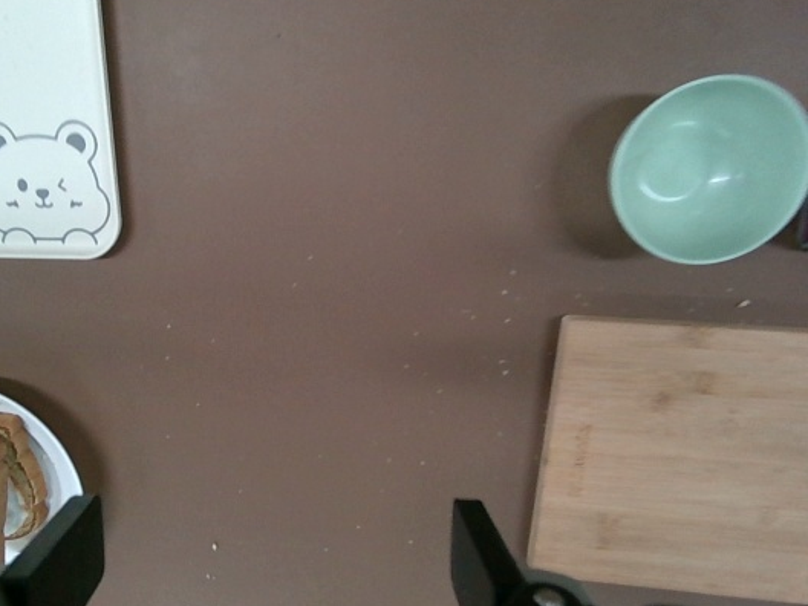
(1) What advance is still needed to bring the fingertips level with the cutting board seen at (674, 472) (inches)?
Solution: 11.8 inches
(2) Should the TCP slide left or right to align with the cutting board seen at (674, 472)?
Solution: right
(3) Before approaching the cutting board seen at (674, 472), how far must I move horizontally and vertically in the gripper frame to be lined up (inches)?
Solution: 11.8 inches right, 4.6 inches down
